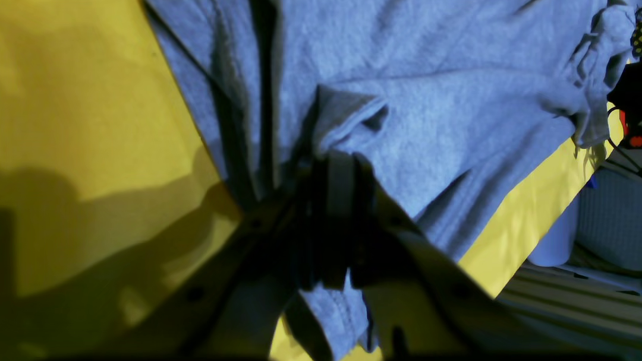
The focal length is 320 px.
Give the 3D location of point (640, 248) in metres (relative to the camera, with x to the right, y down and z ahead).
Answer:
(1.238, 0.263, 1.200)

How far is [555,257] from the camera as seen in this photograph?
1179 mm

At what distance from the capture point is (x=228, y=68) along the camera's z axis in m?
0.126

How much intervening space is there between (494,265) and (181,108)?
0.283m

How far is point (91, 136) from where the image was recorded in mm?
104

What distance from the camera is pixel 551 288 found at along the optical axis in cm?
38.5

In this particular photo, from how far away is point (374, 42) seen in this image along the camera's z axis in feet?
0.564

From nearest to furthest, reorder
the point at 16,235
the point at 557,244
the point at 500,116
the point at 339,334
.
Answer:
1. the point at 16,235
2. the point at 339,334
3. the point at 500,116
4. the point at 557,244

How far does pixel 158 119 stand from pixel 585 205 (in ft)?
5.412

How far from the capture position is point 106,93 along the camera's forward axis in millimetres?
106

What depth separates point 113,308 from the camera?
0.107m

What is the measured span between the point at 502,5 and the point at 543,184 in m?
0.208

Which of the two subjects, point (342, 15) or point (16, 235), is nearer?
point (16, 235)

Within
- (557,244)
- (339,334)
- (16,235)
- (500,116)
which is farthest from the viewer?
(557,244)

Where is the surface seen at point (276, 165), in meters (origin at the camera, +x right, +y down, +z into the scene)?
(-0.018, -0.006, 0.136)

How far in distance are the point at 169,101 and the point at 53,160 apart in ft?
0.129

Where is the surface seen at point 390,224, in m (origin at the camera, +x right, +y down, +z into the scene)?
(0.019, 0.012, 0.087)

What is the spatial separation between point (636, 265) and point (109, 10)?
1.757 m

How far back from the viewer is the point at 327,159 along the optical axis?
0.346 feet

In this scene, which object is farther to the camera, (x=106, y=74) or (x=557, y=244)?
(x=557, y=244)

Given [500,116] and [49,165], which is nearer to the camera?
[49,165]

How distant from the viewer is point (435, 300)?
6.1 cm

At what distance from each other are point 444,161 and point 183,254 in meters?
0.157
